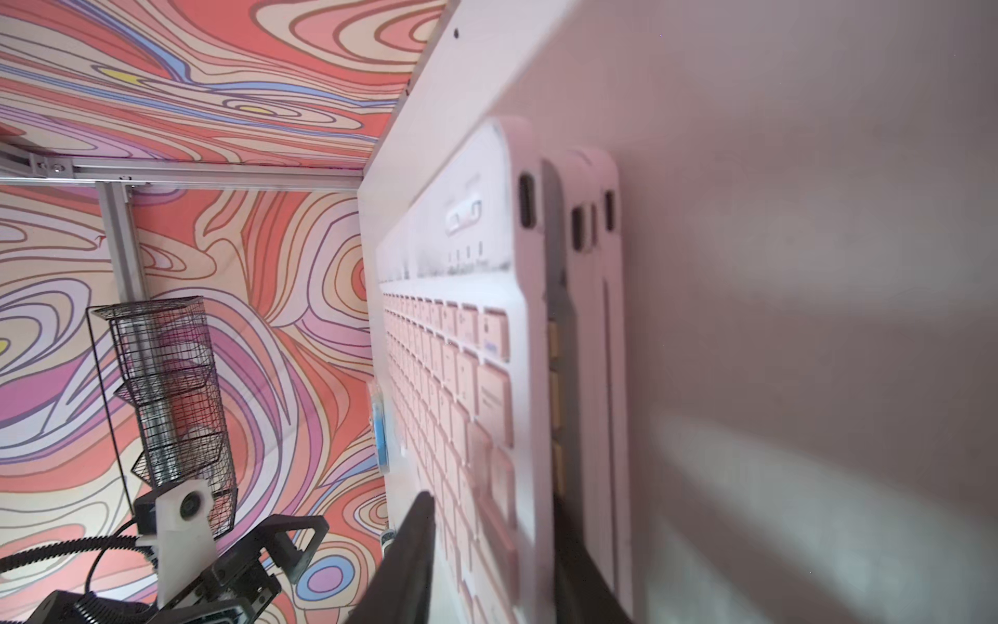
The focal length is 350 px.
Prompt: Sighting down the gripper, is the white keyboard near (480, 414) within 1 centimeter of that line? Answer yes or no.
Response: No

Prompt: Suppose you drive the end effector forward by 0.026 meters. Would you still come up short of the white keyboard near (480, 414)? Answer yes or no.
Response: No

